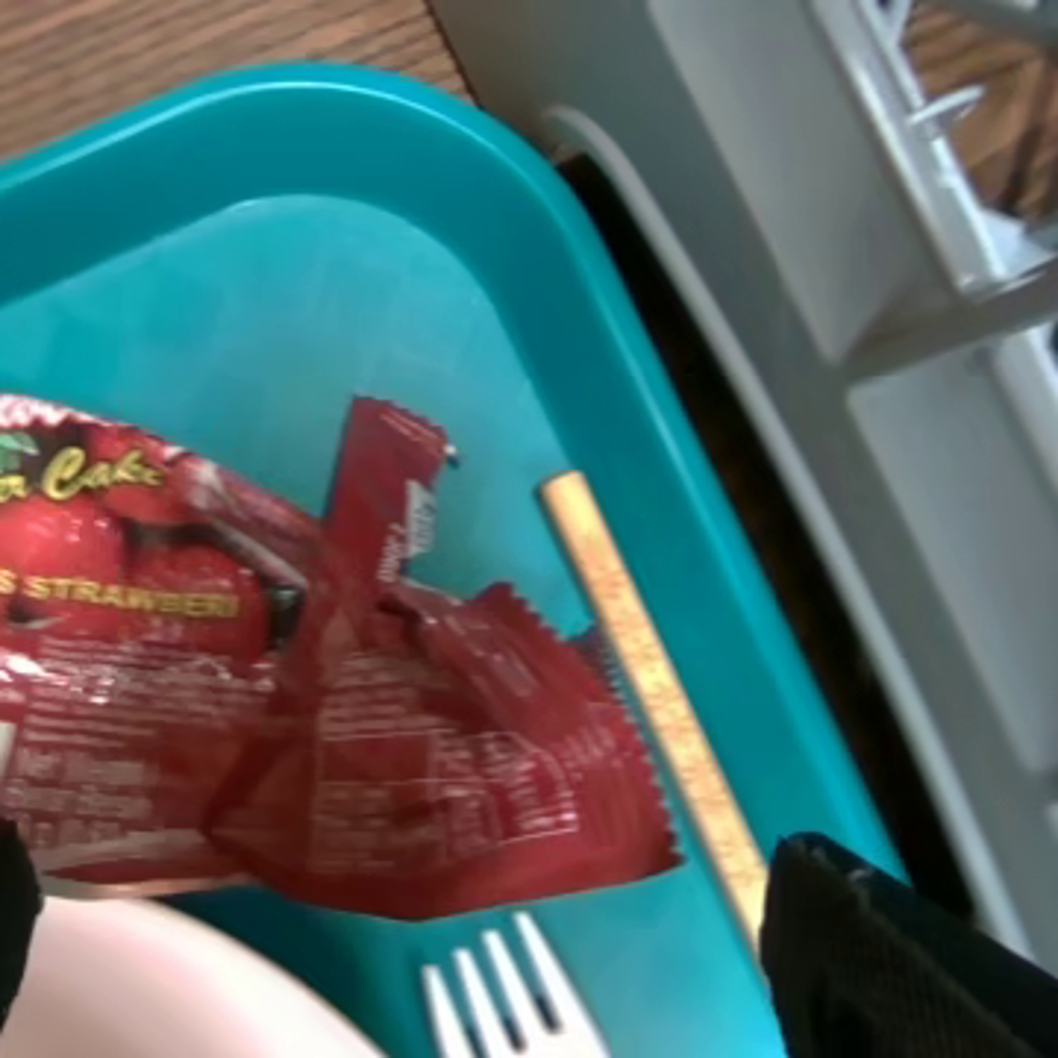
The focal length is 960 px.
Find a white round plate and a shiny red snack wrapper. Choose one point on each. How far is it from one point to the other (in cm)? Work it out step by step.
White round plate: pixel (142, 985), depth ≈ 12.5 cm
Shiny red snack wrapper: pixel (19, 621), depth ≈ 13.6 cm
Offset across the image ≈ 5.1 cm
Depth offset = 13.6 - 12.5 = 1.1 cm
Total distance = √(offset across the image² + depth offset²) = √(5.1² + 1.1²) = 5.2 cm
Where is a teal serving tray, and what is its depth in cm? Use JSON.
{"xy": [292, 245], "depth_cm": 15.6}
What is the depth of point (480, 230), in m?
0.152
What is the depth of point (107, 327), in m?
0.154
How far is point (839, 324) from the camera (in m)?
0.108
